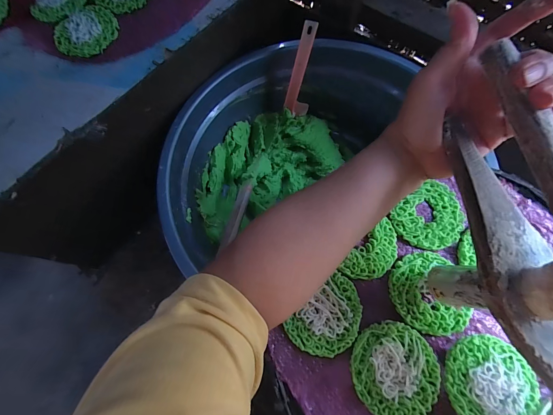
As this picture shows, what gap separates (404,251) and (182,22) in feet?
1.265

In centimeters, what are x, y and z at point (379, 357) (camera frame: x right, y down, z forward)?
(9.6, 13.8, 27.7)

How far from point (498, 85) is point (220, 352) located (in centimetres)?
23.7

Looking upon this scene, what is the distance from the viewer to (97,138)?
12.30 inches

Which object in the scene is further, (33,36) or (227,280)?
(33,36)

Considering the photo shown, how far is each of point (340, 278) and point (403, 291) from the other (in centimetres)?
6.4

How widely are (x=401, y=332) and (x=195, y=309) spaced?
0.210 meters

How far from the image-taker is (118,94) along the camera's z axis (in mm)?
310

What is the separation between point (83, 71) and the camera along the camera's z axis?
0.314 meters

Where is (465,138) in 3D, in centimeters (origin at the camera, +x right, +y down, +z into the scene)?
(14.3, -5.3, 21.8)

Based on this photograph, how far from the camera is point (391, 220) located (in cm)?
32.2

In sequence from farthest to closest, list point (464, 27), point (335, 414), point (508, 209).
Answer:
point (335, 414) > point (508, 209) > point (464, 27)

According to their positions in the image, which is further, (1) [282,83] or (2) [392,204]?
(1) [282,83]

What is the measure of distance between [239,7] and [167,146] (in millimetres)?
208

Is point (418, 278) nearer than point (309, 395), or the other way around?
point (309, 395)

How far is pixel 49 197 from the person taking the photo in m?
0.319

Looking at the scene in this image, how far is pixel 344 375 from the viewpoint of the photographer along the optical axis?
0.919ft

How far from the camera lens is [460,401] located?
26.9 cm

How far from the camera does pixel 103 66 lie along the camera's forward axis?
1.048 feet

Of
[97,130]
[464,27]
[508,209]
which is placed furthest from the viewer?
[97,130]

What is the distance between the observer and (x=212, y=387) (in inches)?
5.82

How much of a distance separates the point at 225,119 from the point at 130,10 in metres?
0.187

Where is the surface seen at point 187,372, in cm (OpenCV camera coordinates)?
(-4.7, 8.6, 15.2)
